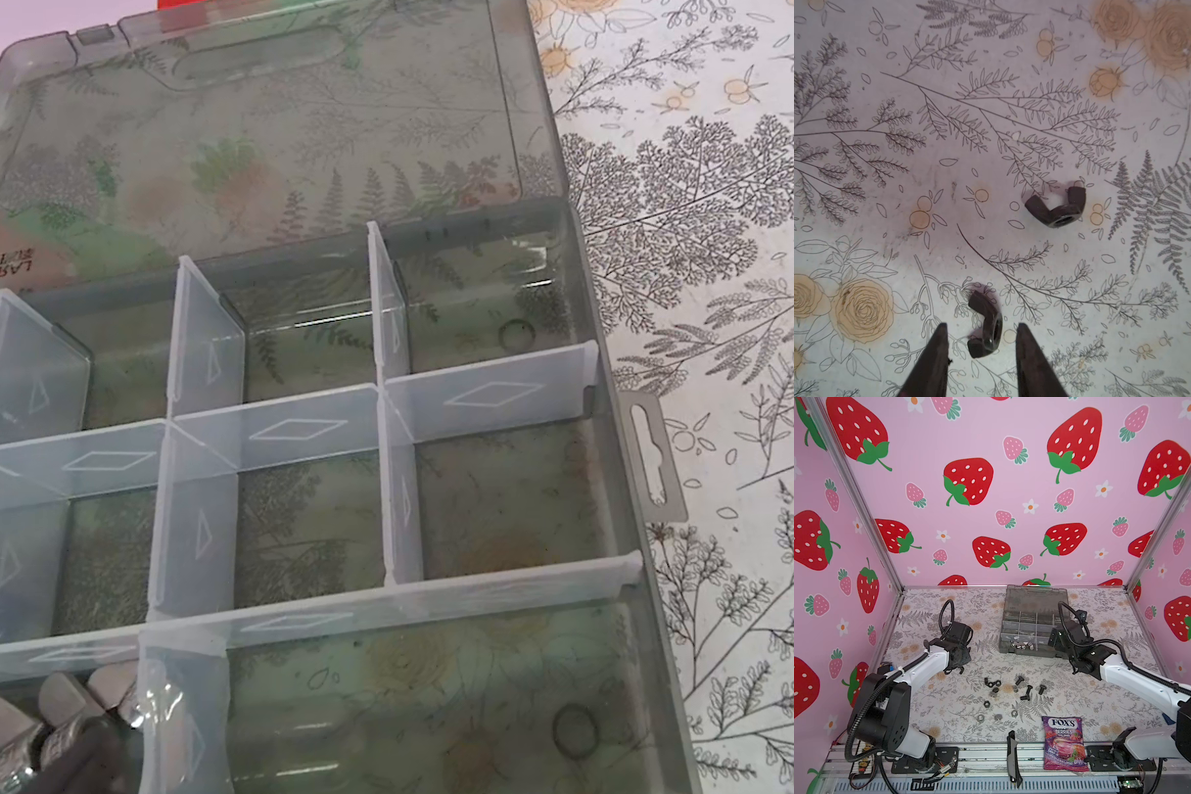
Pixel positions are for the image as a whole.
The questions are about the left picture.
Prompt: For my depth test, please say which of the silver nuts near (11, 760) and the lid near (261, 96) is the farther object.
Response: The lid lies farther out.

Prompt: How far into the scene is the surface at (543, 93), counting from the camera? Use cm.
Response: 29.8 centimetres, roughly.

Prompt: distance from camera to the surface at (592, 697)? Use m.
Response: It's about 0.228 metres away.

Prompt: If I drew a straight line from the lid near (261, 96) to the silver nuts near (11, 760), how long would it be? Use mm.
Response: Around 304 millimetres, point to point.

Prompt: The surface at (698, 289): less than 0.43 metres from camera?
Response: yes

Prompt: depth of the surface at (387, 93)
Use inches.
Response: 14.2 inches or so.

